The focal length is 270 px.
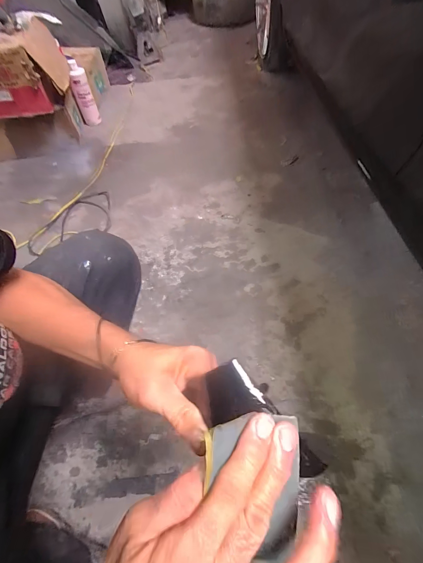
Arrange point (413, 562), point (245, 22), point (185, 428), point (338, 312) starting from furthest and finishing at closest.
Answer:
point (245, 22), point (338, 312), point (413, 562), point (185, 428)

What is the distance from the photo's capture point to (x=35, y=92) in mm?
1018

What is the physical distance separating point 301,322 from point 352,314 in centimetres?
15.1

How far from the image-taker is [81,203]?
108.4cm

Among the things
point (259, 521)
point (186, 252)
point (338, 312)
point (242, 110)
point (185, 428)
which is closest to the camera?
point (259, 521)

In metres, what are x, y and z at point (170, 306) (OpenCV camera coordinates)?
(-0.125, 0.077, 0.824)

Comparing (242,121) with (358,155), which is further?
(358,155)

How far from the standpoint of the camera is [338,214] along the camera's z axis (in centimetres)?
98.3

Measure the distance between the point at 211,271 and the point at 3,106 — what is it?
1.021 m

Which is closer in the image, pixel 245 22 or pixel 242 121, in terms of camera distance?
pixel 242 121

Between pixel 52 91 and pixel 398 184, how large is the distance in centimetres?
141.7

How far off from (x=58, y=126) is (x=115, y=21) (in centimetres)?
114.5

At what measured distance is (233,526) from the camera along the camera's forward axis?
161mm

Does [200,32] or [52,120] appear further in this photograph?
[200,32]

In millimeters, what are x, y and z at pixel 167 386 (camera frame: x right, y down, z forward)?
(-40, 96, 248)

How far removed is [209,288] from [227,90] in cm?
98.2

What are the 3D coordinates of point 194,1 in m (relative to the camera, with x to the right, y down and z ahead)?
(-0.126, -2.083, 2.011)

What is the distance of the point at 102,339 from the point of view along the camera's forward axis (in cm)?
29.2

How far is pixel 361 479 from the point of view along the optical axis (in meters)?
0.594

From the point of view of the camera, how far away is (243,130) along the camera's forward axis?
111.7 centimetres

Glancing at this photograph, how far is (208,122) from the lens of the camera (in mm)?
1331

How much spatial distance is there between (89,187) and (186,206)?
0.442 m

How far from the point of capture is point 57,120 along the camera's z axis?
117.6 centimetres
